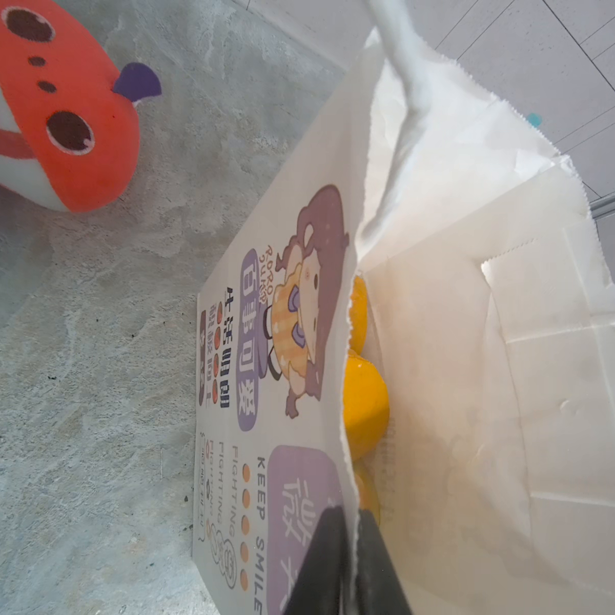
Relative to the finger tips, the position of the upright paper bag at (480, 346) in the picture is higher.
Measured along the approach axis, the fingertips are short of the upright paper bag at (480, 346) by 12.9 centimeters.
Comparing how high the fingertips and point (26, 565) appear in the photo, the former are higher.
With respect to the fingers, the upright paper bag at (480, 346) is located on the right.
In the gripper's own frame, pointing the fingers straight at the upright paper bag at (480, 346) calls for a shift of 8.8 centimeters to the right and 2.8 centimeters down.
